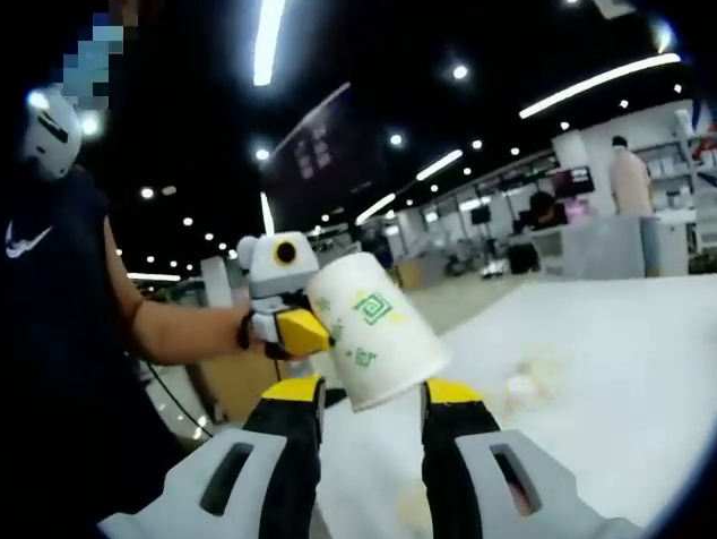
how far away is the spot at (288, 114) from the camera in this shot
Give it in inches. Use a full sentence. The spot at (288, 114) is at a depth of 87.1 inches.
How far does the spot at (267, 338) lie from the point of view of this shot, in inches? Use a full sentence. The camera is separated from the spot at (267, 338) by 6.8 inches.
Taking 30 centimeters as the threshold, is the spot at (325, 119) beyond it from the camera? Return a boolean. true
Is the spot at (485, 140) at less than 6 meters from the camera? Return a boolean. true
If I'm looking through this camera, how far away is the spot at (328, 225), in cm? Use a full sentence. Looking through the camera, the spot at (328, 225) is about 636.4 centimeters away.
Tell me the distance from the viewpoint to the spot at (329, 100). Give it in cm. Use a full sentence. Relative to the camera, the spot at (329, 100) sits at a depth of 60.0 centimeters.
